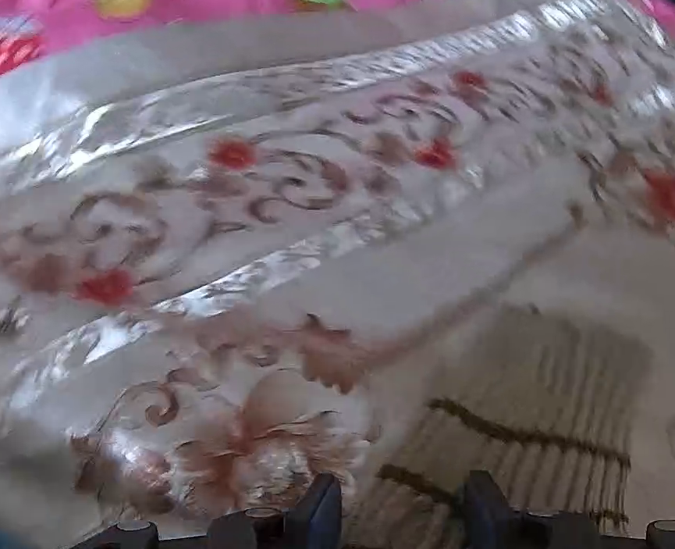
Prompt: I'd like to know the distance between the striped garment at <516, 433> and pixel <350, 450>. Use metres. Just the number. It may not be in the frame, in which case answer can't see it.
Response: 0.050

